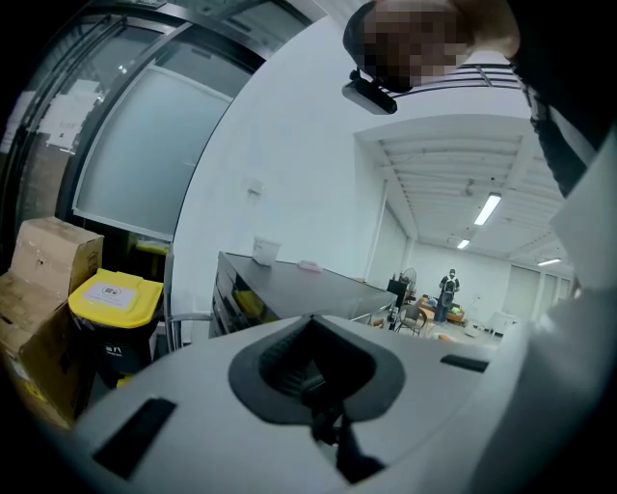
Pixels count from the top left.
### How far are point (440, 216) and point (382, 256) from each other, in metres? Number only.
1.85

### What's the depth of point (210, 190) in this frame, in metres? Number only.
0.65

### Work out how far point (363, 172) is from point (436, 256). [metres] Number only.
4.99

### How far away does point (298, 121) sit from the point where this was shot, in metres? Number only.
0.89

### what is distance between point (273, 161) and point (210, 190)
[metres] Number only.
0.43

### What's the distance to point (440, 216) from the camera position, in metres? Number only.
2.81

### Who is nearer to the camera, point (436, 256) or point (382, 256)?
point (382, 256)

### Find the distance between point (273, 161) and the camera. [metres] Number only.
0.85

